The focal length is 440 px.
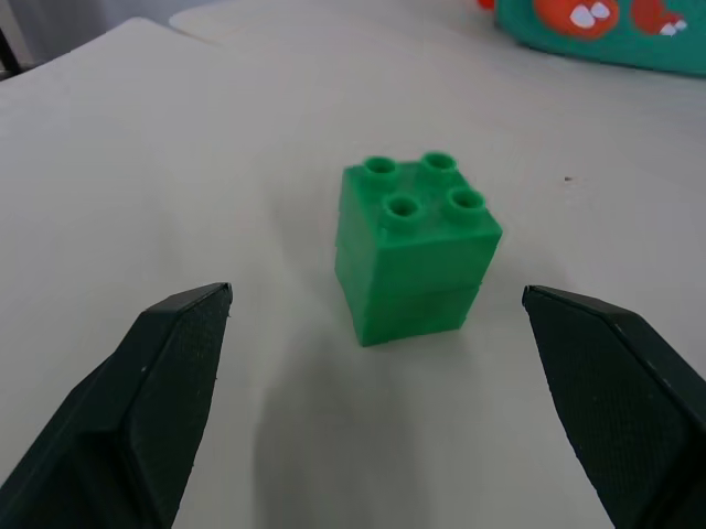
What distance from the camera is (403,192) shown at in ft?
0.384

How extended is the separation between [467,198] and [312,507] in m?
0.082

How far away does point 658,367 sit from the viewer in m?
0.063

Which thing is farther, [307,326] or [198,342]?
[307,326]

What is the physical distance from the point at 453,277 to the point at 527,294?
0.064 feet

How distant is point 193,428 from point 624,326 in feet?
0.244

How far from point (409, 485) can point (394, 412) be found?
0.018m

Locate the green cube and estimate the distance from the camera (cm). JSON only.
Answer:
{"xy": [415, 248], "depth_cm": 10.4}

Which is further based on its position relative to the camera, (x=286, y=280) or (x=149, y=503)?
(x=286, y=280)

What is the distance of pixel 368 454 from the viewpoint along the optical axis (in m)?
0.106

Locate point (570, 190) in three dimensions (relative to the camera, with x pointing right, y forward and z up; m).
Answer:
(0.095, 0.189, 0.033)

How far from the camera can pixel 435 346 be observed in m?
0.129

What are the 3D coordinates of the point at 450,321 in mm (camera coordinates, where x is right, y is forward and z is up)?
(29, 130, -17)

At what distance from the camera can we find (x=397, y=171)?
0.118m

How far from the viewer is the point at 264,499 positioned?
9.7cm

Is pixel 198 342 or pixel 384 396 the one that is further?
pixel 384 396

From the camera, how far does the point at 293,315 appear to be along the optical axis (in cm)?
13.4

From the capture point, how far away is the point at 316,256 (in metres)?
0.151
